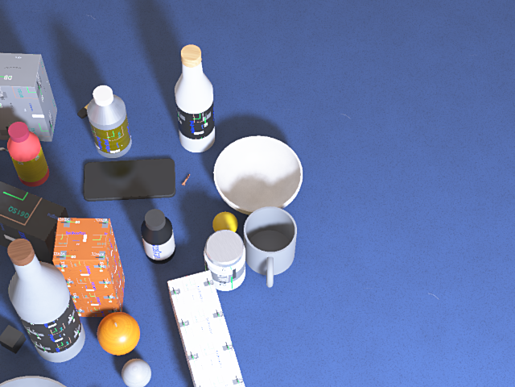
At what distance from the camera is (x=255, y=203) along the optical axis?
5.145 ft

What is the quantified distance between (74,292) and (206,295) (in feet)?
0.626

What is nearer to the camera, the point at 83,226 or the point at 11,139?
the point at 83,226

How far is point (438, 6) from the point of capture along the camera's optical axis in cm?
178.5

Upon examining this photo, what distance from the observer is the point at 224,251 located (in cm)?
142.2

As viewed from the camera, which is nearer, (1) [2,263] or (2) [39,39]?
(1) [2,263]

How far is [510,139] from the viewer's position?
1.642 metres

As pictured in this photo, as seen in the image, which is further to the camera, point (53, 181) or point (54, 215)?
point (53, 181)

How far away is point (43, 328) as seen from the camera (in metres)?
1.319

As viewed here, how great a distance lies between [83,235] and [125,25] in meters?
0.567

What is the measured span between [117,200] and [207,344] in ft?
1.060

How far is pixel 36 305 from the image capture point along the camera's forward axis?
1265 millimetres

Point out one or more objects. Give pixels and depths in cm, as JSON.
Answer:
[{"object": "bottle", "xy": [109, 123], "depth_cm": 152.6}]

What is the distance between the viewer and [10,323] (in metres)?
1.465

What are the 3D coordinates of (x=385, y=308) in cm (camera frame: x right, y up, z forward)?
(19.8, -17.7, 148.5)

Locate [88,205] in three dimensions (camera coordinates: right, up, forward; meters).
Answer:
(-0.275, -0.019, 1.568)

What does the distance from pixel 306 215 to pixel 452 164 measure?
26.6cm

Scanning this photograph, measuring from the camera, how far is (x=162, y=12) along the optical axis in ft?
5.804
